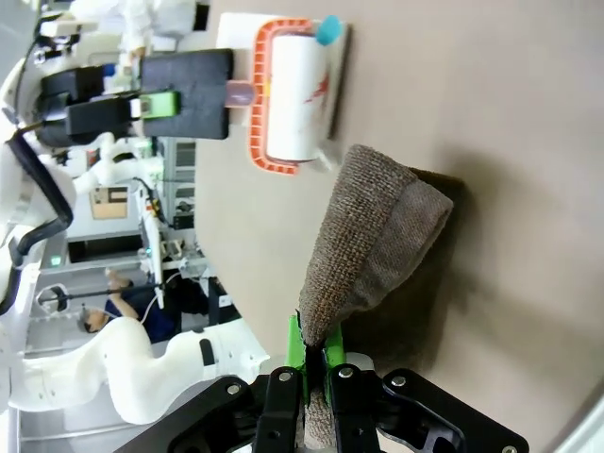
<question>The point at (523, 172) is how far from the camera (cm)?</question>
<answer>It's roughly 16 cm from the lens.</answer>
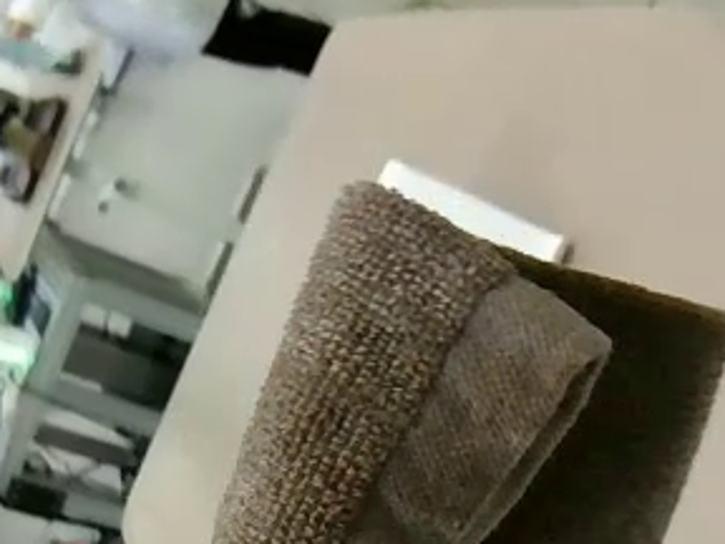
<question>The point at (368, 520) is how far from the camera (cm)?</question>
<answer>It's roughly 12 cm from the lens.</answer>
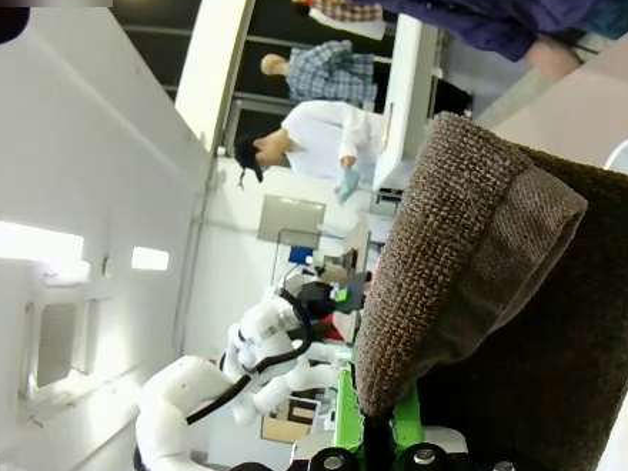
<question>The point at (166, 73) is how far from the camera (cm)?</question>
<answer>It's roughly 556 cm from the lens.</answer>
